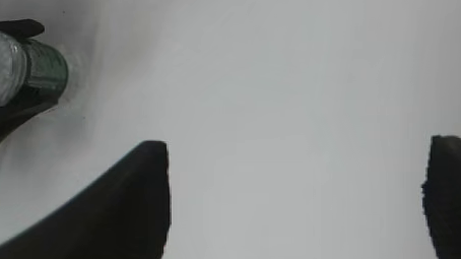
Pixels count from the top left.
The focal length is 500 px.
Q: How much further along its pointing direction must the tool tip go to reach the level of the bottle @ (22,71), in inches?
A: 8.7 in
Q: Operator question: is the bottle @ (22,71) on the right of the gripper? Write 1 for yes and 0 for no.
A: 0
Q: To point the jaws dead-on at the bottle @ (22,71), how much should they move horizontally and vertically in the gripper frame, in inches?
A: left: 7.4 in and down: 2.8 in
